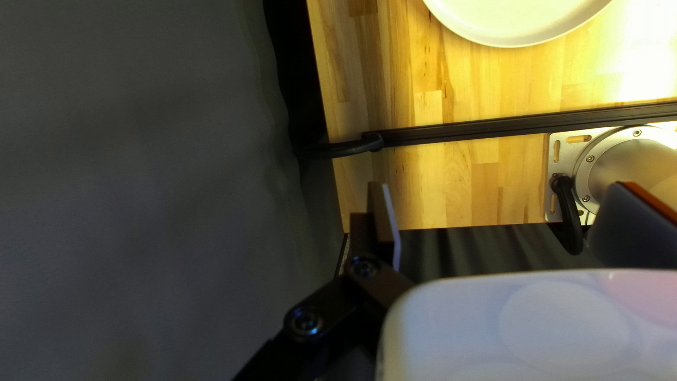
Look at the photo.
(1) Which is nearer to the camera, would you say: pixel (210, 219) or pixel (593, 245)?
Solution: pixel (593, 245)
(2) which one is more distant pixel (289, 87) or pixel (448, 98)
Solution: pixel (289, 87)
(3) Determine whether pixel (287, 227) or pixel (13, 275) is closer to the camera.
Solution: pixel (13, 275)
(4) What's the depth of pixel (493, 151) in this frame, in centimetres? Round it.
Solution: 50 centimeters
